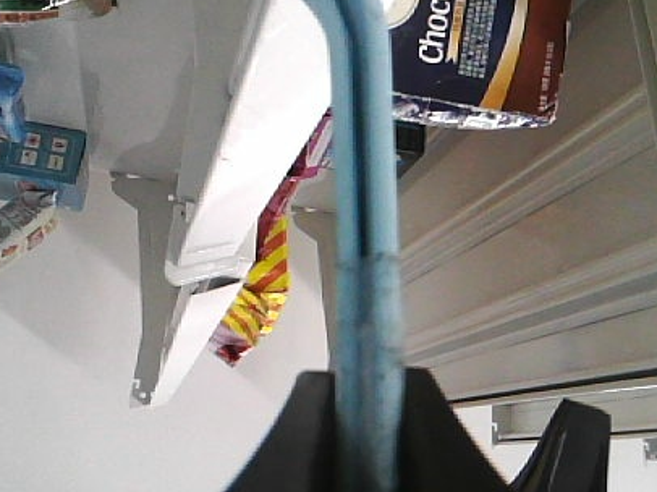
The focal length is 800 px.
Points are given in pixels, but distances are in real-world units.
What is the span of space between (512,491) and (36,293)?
1267mm

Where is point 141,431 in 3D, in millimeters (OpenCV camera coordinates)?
(-295, 294, 1299)

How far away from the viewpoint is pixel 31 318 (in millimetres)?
1260

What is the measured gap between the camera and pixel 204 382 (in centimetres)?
132.8

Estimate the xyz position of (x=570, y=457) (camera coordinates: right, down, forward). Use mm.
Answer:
(95, 83, 312)

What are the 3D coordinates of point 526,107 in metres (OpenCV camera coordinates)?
(0.092, -0.064, 0.364)

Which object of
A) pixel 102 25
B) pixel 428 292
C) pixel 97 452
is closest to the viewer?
pixel 102 25

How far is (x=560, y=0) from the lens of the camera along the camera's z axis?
36.5cm

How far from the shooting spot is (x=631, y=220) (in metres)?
0.562

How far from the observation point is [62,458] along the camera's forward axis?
1.266 m

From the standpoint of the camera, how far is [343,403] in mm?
101

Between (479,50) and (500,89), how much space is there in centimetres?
2.0

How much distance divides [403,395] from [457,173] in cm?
83.1

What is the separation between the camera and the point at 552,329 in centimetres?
64.3

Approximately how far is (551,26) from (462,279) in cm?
50.9

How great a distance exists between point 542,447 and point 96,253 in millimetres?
1068

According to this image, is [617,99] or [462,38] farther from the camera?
[617,99]

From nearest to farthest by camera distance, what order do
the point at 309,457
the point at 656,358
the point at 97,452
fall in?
the point at 309,457 → the point at 656,358 → the point at 97,452

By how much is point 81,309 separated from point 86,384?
4.57 inches

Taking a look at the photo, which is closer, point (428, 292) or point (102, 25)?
point (102, 25)

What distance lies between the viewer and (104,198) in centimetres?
129.3

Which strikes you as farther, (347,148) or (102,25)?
(102,25)

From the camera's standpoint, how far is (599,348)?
0.573 meters
